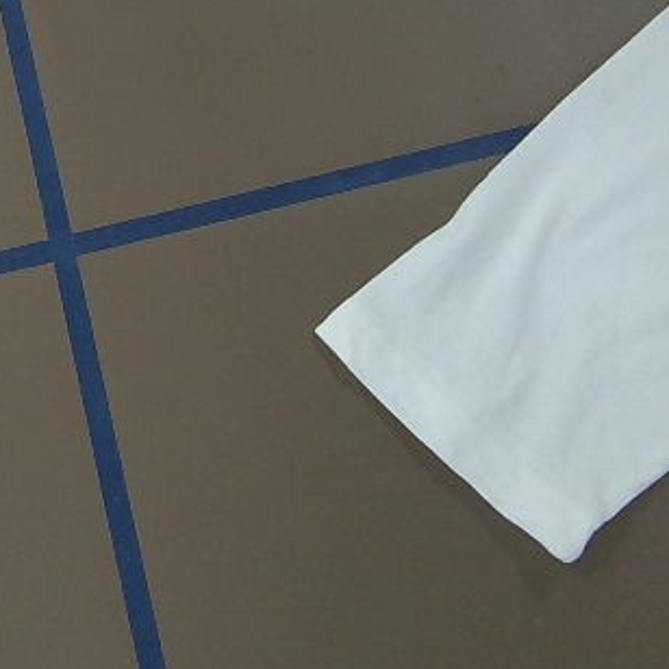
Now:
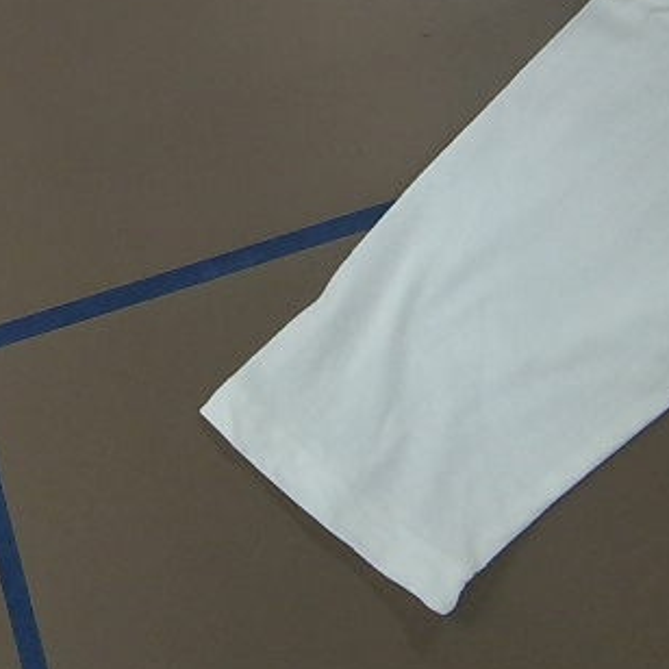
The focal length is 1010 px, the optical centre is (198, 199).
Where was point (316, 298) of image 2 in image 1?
[445, 222]
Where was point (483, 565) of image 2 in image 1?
[612, 515]
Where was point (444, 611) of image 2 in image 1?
[568, 559]
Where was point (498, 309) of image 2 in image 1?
[642, 247]
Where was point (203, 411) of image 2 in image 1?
[318, 331]
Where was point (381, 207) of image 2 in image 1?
[522, 130]
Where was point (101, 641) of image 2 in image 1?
[201, 560]
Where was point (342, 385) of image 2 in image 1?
[469, 315]
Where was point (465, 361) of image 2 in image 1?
[604, 299]
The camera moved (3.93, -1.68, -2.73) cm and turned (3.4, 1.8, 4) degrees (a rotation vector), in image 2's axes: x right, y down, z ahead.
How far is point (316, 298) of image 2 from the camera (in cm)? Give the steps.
Same point in image 1: (445, 222)
Lens distortion: small
With the camera's turn undone = (445, 222) rotated by (-3.4, -1.8, -4) degrees = (415, 266)
Shift in x = 415 − 316 = 99 px
Pixels from centre = 415 − 198 = 217 px
Depth = (focal length × move right − pixels from centre × move ahead) ÷ shift = (1010 × 3.93 − 217 × (-2.73)) ÷ 99 = (3969.3 − (-592.41)) ÷ 99 = 4561.71 ÷ 99 = 46.1 cm
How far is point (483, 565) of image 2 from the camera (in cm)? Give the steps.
Same point in image 1: (612, 515)
Lens distortion: small
With the camera's turn undone = (612, 515) rotated by (-3.4, -1.8, -4) degrees = (606, 549)
Shift in x = 606 − 483 = 123 px
Pixels from centre = 606 − 198 = 408 px
Depth = (focal length × move right − pixels from centre × move ahead) ÷ shift = (1010 × 3.93 − 408 × (-2.73)) ÷ 123 = (3969.3 − (-1113.84)) ÷ 123 = 5083.14 ÷ 123 = 41.3 cm
